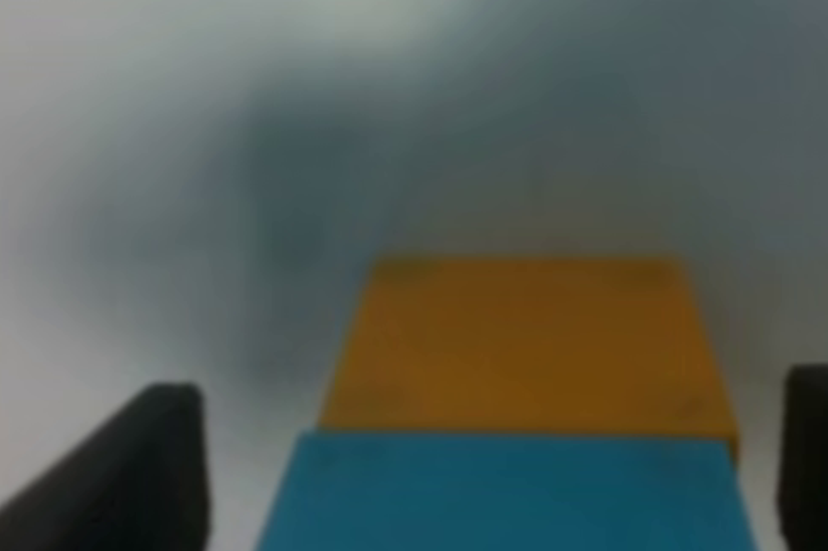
Q1. For alignment with the orange cube @ (527, 342), what lateral step should the arm take?
A1. right 5 millimetres

Q2. wrist camera: gripper needs up or down to point at the orange cube @ (527, 342)?
A2. up

Q3. How long is a straight line from the fingertips to the blue cube @ (504, 507)?
A3. 35 millimetres

Q4. Tell me the distance from the viewpoint to the orange cube @ (527, 342).
A4. 108 millimetres

